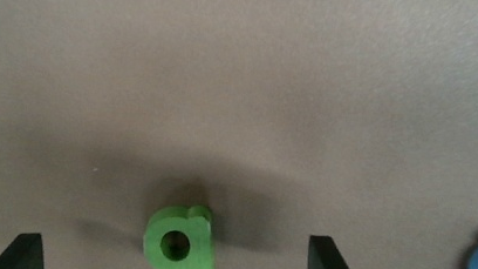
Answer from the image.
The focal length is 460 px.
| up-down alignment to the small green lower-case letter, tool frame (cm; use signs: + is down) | -0.6 |
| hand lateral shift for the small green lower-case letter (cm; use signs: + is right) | +0.1 |
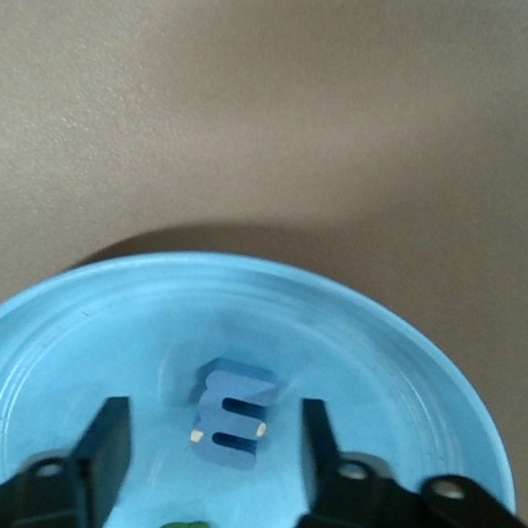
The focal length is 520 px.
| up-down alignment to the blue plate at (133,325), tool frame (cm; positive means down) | -3.6 |
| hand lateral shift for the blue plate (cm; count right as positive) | -2.7 |
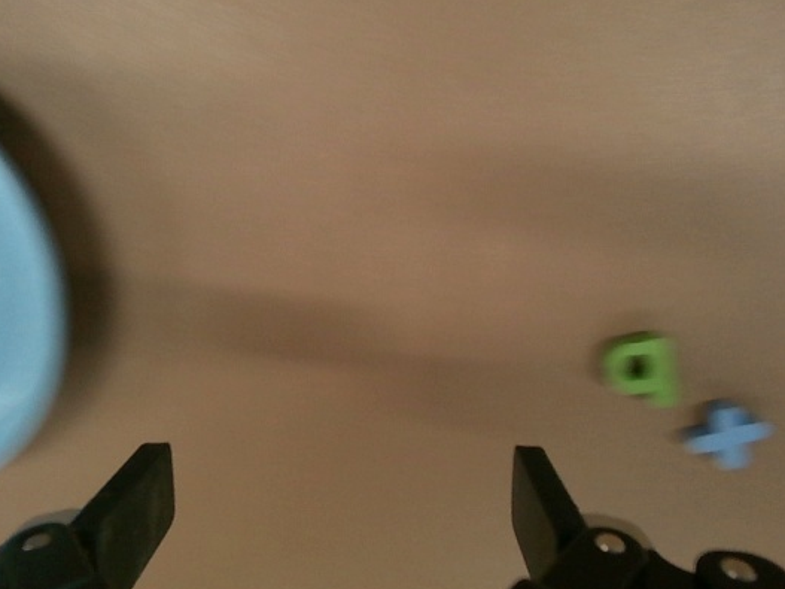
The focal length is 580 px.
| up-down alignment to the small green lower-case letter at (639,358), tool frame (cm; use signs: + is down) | -1.4 |
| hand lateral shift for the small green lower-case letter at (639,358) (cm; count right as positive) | +11.9 |
